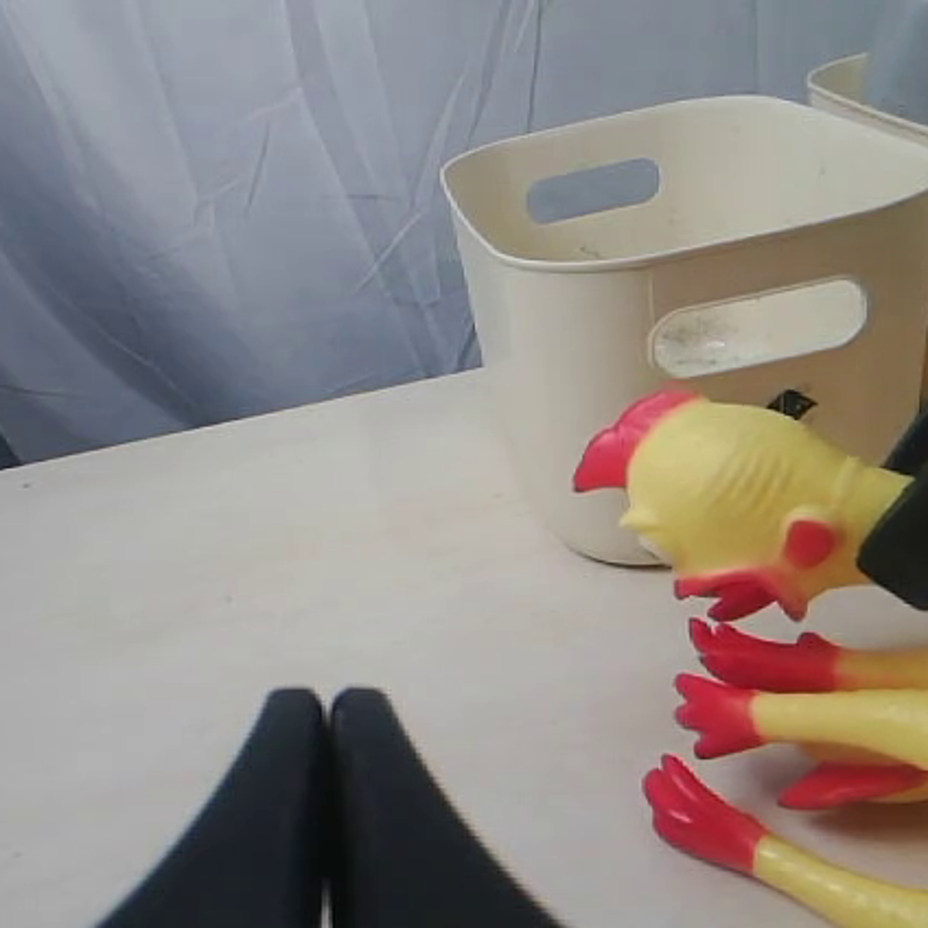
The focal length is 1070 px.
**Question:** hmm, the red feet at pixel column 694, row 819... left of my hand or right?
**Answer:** Pretty sure it's right.

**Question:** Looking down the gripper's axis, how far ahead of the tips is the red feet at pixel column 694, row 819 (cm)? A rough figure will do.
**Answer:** Around 16 cm forward.

